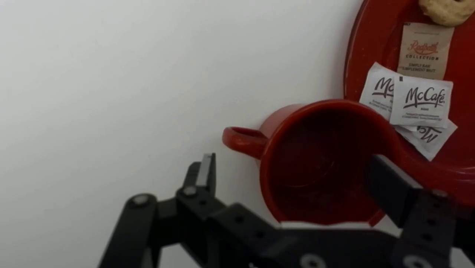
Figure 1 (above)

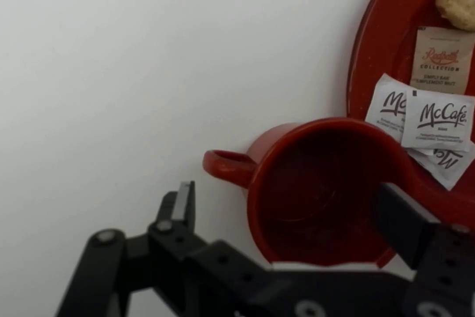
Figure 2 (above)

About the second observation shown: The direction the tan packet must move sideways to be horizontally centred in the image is left.
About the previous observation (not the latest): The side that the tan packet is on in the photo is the right.
